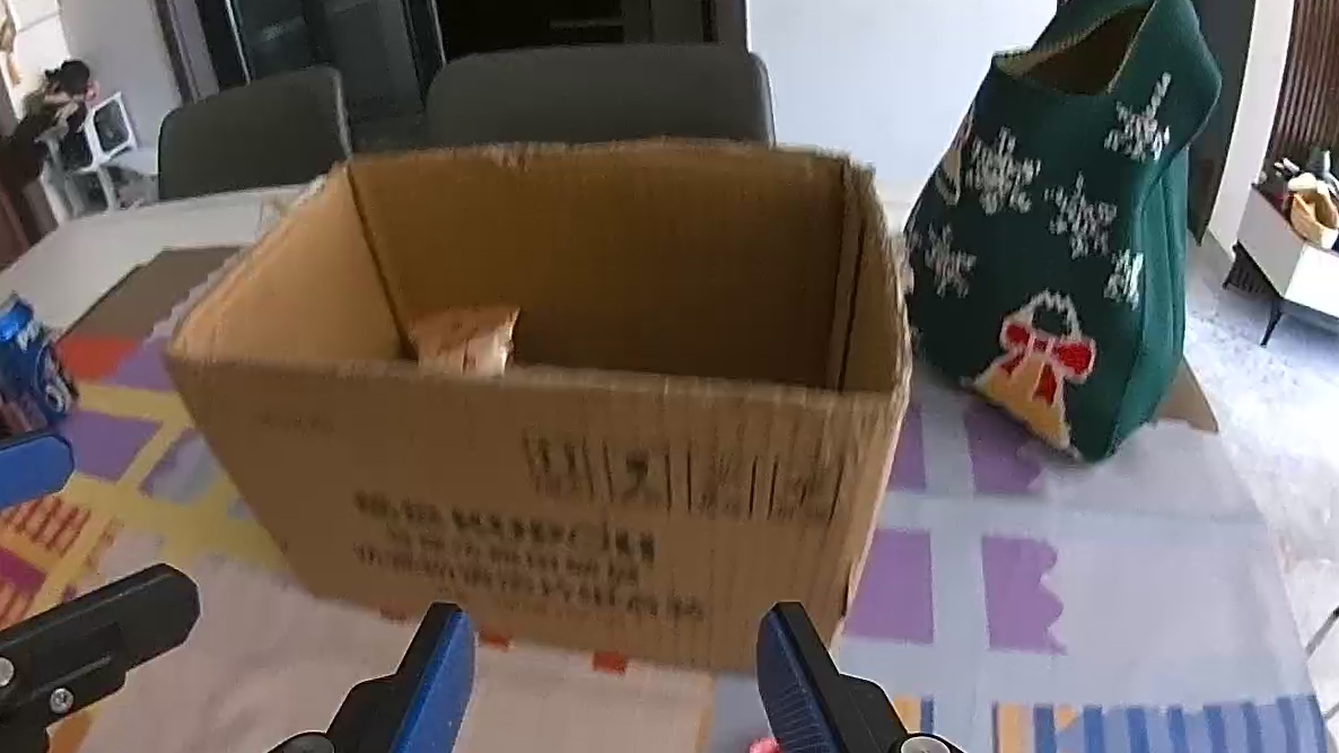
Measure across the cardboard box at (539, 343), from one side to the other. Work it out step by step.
Actual size ≈ 20.0 cm
Edges: (511, 635), (559, 148)
Size in the image = √((559 - 511)² + (635 - 148)²) = 489 px
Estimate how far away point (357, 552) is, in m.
0.254
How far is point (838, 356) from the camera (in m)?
0.292
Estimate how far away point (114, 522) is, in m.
0.350
